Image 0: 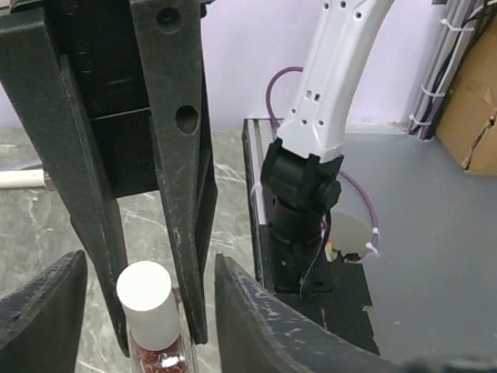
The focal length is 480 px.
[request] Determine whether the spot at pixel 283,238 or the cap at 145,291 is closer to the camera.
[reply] The cap at 145,291
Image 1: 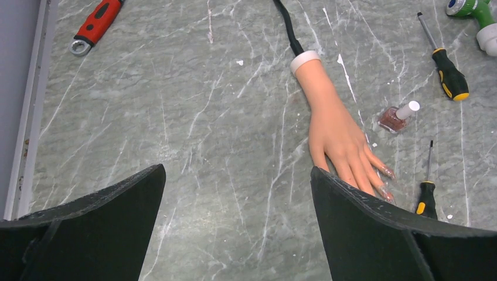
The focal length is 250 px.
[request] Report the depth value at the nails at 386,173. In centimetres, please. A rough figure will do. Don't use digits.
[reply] Thirty-seven centimetres
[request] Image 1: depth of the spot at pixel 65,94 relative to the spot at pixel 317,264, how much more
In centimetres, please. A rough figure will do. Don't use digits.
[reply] Seven centimetres
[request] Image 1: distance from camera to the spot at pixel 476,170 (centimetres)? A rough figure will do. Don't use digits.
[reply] Thirty-nine centimetres
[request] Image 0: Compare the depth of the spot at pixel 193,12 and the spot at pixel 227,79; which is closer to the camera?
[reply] The spot at pixel 193,12
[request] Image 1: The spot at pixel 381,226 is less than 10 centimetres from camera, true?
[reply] Yes
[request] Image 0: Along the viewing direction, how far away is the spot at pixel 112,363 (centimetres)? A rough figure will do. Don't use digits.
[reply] Forty-nine centimetres
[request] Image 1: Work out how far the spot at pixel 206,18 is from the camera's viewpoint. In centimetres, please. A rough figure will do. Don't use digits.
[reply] Forty-seven centimetres
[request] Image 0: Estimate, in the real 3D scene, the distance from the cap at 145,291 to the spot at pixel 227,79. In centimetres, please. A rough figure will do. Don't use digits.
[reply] Seventy-three centimetres
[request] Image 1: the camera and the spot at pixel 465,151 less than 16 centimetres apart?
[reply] No
